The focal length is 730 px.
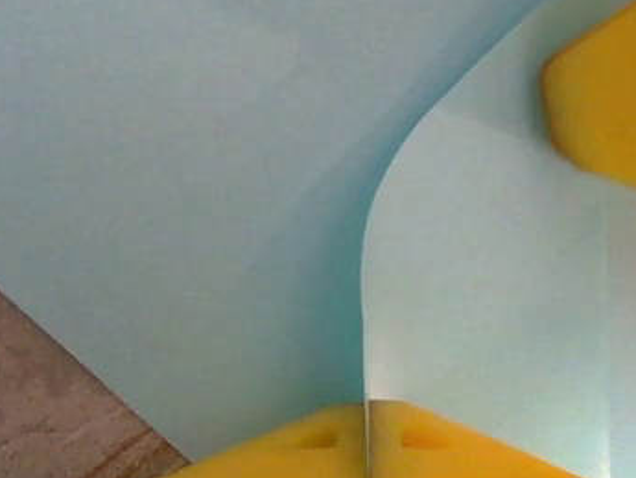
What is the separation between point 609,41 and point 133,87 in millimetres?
57

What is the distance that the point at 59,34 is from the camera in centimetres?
8.1

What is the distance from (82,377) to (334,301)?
0.03m

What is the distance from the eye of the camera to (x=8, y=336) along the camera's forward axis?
0.08 m

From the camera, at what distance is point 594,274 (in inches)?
4.35

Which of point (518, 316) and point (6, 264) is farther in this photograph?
point (518, 316)

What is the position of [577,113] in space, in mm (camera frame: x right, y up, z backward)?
(34, 16, -93)

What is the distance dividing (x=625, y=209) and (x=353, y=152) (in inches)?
1.89

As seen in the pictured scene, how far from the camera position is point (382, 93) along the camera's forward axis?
96 mm

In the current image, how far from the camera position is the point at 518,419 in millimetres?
106

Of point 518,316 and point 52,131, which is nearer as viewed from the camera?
point 52,131

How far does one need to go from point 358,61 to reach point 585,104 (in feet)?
0.10

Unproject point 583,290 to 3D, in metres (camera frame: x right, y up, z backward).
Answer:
(0.041, -0.008, -0.110)

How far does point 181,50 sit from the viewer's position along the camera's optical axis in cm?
8.6

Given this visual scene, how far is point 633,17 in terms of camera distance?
0.08m

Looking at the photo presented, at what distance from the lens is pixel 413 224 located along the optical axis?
0.323 feet

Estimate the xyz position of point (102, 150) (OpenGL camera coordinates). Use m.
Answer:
(-0.025, 0.010, -0.084)

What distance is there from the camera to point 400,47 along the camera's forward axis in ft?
0.32

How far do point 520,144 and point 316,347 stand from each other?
4.1cm

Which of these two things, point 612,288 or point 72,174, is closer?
point 72,174

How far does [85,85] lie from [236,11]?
2.0cm
